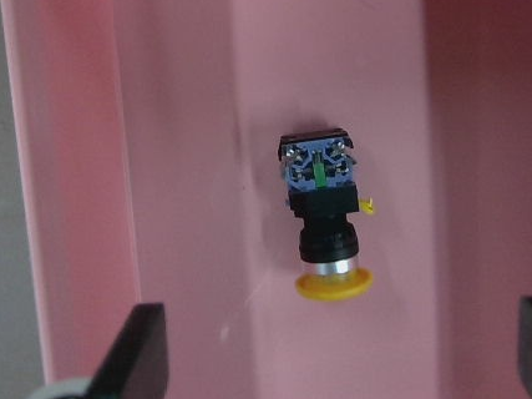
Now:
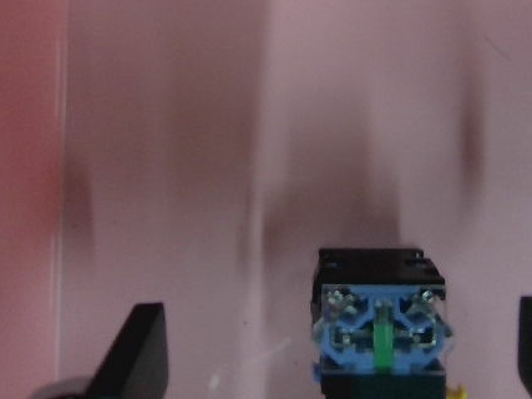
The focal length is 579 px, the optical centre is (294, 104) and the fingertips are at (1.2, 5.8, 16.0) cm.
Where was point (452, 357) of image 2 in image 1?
[358, 175]
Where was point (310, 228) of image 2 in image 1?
[273, 127]
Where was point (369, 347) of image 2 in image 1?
[312, 177]
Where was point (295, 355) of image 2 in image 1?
[276, 203]
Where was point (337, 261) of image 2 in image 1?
[289, 137]
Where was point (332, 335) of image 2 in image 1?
[290, 173]
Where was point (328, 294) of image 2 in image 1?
[285, 151]
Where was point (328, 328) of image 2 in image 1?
[288, 169]
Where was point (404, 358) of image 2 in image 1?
[332, 180]
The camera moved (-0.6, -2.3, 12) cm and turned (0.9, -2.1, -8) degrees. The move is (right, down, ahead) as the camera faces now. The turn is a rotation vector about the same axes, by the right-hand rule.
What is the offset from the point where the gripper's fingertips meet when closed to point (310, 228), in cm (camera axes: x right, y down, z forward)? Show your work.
Match in image 1: (273, 127)
Lens distortion: small
Corrected for the turn = (273, 127) rotated by (-0.9, 2.1, 8) degrees = (291, 134)
Parallax in y = 134 − 228 = -94 px
Pixels from centre = 134 − 104 = 30 px
Depth = (focal length × move down − pixels from centre × move ahead) ÷ parallax = (579 × (-2.3) − 30 × 12) ÷ (-94) = (-1331.7 − 360) ÷ (-94) = -1691.7 ÷ (-94) = 18.0 cm
Right of the camera = (x − centre x) × depth ÷ focal length = (310 − 294) × 18.0 ÷ 579 = 0.5 cm
Down from the camera = (y − centre y) × depth ÷ focal length = (228 − 104) × 18.0 ÷ 579 = 3.9 cm
From the fingertips = (right, down, depth) − fingertips = (0.5, 3.9, 18.0) − (1.2, 5.8, 16.0) = (-0.7, -1.9, 2.0) cm
Between the fingers? no
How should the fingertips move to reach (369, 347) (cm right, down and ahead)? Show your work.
Match in image 1: (312, 177)
Lens distortion: small
Corrected for the turn = (312, 177) rotated by (-0.9, 2.1, 8) degrees = (322, 190)
Parallax in y = 190 − 347 = -157 px
Pixels from centre = 190 − 104 = 86 px
Depth = (focal length × move down − pixels from centre × move ahead) ÷ parallax = (579 × (-2.3) − 86 × 12) ÷ (-157) = (-1331.7 − 1032) ÷ (-157) = -2363.7 ÷ (-157) = 15.1 cm
Right of the camera = (x − centre x) × depth ÷ focal length = (369 − 294) × 15.1 ÷ 579 = 2.0 cm
Down from the camera = (y − centre y) × depth ÷ focal length = (347 − 104) × 15.1 ÷ 579 = 6.3 cm
From the fingertips = (right, down, depth) − fingertips = (2.0, 6.3, 15.1) − (1.2, 5.8, 16.0) = (0.8, 0.5, -0.9) cm
Between the fingers? yes
